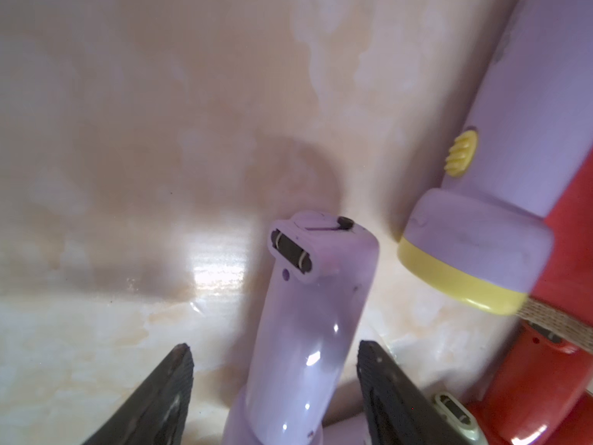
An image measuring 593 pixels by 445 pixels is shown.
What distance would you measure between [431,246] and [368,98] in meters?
0.058

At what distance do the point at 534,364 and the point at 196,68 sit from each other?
25.6cm

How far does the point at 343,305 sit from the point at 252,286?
0.045 m

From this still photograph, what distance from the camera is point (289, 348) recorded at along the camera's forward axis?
0.087 m

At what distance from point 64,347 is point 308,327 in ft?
0.315

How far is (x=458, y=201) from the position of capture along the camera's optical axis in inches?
4.08

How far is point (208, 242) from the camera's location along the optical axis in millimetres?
97

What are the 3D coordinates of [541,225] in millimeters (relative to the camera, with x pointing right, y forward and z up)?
(86, 100, -1)

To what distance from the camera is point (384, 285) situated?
0.141 m

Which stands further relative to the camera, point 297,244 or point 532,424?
point 532,424

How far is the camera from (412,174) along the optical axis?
0.119 metres

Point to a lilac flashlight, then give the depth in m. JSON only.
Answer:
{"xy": [316, 296], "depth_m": 0.081}

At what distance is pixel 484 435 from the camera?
18.7cm

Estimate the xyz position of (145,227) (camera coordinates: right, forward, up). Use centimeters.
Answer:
(-5.4, 8.7, -0.2)

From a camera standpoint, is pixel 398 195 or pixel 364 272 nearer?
pixel 364 272

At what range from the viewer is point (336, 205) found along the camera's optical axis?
0.365 feet

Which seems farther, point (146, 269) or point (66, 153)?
point (146, 269)

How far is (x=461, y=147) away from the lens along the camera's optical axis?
0.106 metres
